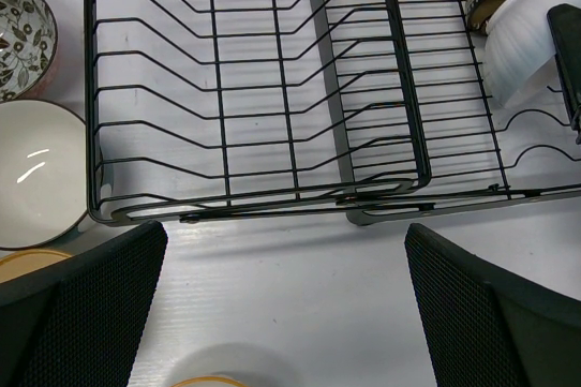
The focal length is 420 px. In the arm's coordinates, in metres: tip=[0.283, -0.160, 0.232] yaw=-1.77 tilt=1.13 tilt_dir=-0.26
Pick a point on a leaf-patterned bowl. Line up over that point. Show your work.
Leaf-patterned bowl: at (8, 27)
Going straight down, the gripper lands at: (258, 263)
Offset right in the image ≈ -0.233 m
Offset up in the image ≈ 0.201 m
Image right, in the arm's axes = (cos(yaw), sin(yaw)) = (cos(-1.77), sin(-1.77)) = (-0.198, -0.980)
Image up, in the arm's axes = (-sin(yaw), cos(yaw)) = (0.980, -0.198)
Move = offset right × image right + offset up × image up = -0.233 × (-0.198, -0.980) + 0.201 × (0.980, -0.198) = (0.243, 0.189) m
New position = tip + move = (0.283, -0.160) + (0.243, 0.189) = (0.526, 0.029) m
Distance to move = √(0.243² + 0.189²) = 0.308 m
Lined up before the move (within 0.02 m)? 0.308 ≥ 0.02, so no
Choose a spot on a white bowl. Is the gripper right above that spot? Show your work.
White bowl: at (520, 65)
Going straight down, the gripper lands at: (258, 263)
Offset right in the image ≈ 0.188 m
Offset up in the image ≈ 0.146 m
Image right, in the arm's axes = (cos(yaw), sin(yaw)) = (cos(-1.77), sin(-1.77)) = (-0.198, -0.980)
Image up, in the arm's axes = (-sin(yaw), cos(yaw)) = (0.980, -0.198)
Move = offset right × image right + offset up × image up = 0.188 × (-0.198, -0.980) + 0.146 × (0.980, -0.198) = (0.106, -0.213) m
New position = tip + move = (0.283, -0.160) + (0.106, -0.213) = (0.389, -0.373) m
Distance to move = √(0.106² + (-0.213)²) = 0.238 m
Lined up (within 0.02 m)? 0.238 ≥ 0.02, so no
